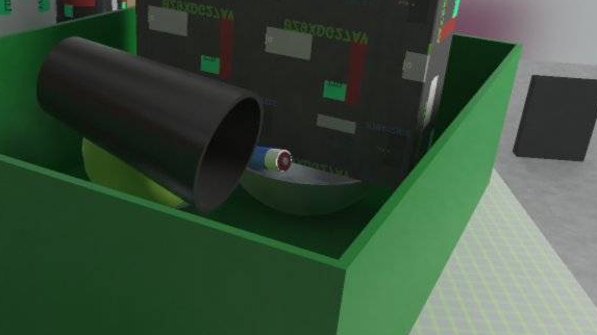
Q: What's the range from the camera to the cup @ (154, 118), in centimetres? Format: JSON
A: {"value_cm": 33.1}
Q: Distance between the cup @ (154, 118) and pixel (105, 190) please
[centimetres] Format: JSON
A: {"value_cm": 8.4}
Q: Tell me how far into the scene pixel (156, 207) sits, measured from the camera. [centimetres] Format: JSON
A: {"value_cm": 24.6}
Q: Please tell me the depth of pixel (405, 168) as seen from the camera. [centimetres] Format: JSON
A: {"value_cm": 45.9}
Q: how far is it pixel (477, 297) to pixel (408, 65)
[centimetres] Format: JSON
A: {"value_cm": 15.1}
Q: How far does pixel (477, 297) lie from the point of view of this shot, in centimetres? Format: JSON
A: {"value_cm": 43.7}
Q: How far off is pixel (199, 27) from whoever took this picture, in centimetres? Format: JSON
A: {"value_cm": 48.4}
